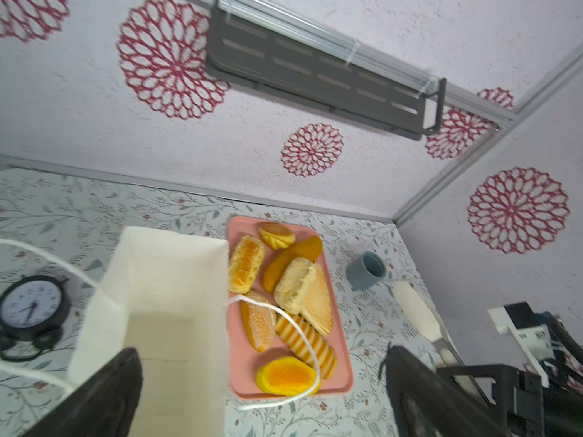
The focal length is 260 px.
**Question:** Now find how far the black round alarm clock at (x=32, y=305) is from the blue-grey cup at (x=366, y=271). Reply in plain English.
**Answer:** The vector from the blue-grey cup at (x=366, y=271) to the black round alarm clock at (x=32, y=305) has a length of 661 mm.

**Question:** Now find how far pixel (x=144, y=316) is from pixel (x=360, y=165). Reply in plain English.
**Answer:** The vector from pixel (x=360, y=165) to pixel (x=144, y=316) has a length of 654 mm.

**Question:** Now find how far pixel (x=515, y=33) is from pixel (x=230, y=398). Reply in plain English.
**Answer:** The vector from pixel (x=230, y=398) to pixel (x=515, y=33) has a length of 863 mm.

